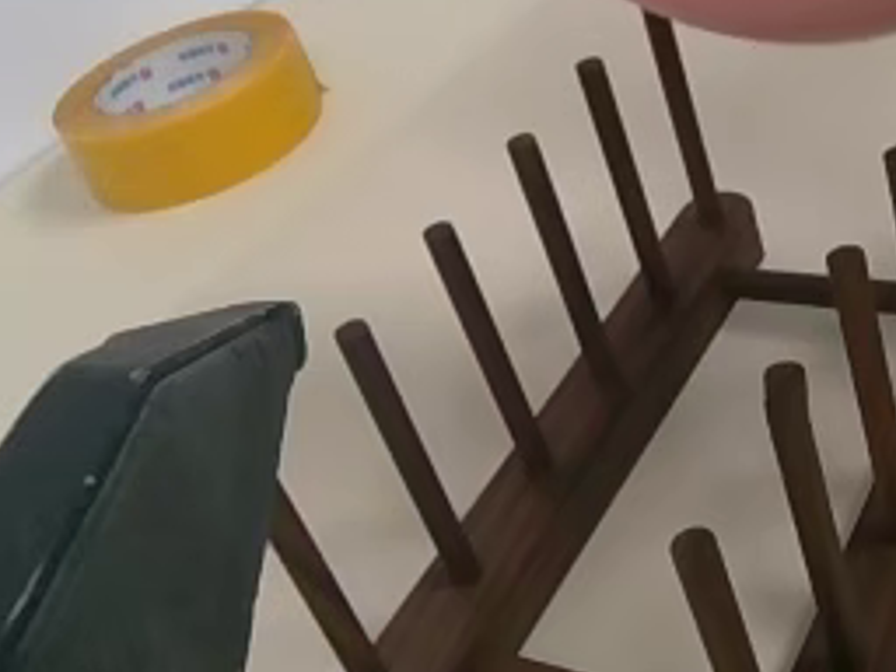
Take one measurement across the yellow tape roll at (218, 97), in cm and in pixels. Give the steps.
True span ≈ 10.1 cm
Edge pixels: (79, 167), (302, 56)
Span in pixels = √((302 - 79)² + (167 - 56)²) = 249 px
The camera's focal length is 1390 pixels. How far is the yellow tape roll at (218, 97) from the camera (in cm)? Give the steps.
Depth = focal length · true span / span in pixels = 1390 · 10.1 / 249 = 56.4 cm
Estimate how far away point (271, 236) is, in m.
0.52
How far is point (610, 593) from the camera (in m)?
0.33
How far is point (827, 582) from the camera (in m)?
0.27
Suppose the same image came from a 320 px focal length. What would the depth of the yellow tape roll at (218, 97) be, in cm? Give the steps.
Depth = focal length · true span / span in pixels = 320 · 10.1 / 249 = 13.0 cm
